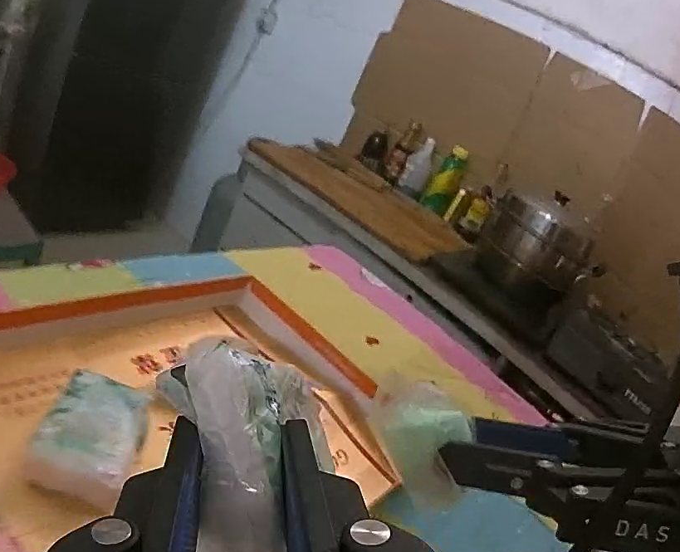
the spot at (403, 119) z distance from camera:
1.676 m
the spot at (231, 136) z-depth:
2.137 m
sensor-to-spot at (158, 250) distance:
2.179 m
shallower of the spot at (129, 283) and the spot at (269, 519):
The spot at (269, 519)
